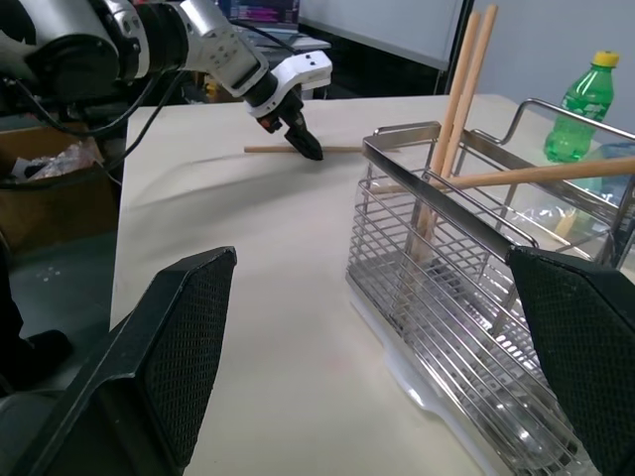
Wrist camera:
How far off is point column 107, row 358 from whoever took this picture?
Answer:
5.8 centimetres
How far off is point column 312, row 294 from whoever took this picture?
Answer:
34.4 centimetres
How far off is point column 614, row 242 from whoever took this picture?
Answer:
19.1 centimetres
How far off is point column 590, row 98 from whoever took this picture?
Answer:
54.2 centimetres
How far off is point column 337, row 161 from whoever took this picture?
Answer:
56.4 centimetres
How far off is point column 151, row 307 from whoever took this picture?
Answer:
6.7 centimetres
